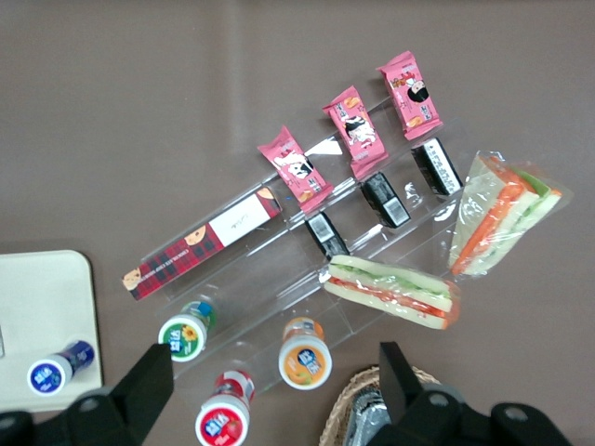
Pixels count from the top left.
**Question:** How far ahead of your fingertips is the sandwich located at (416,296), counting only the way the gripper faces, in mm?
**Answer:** 215 millimeters

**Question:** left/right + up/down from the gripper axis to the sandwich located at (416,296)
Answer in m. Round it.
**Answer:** Right: 0.13 meters, down: 0.05 meters

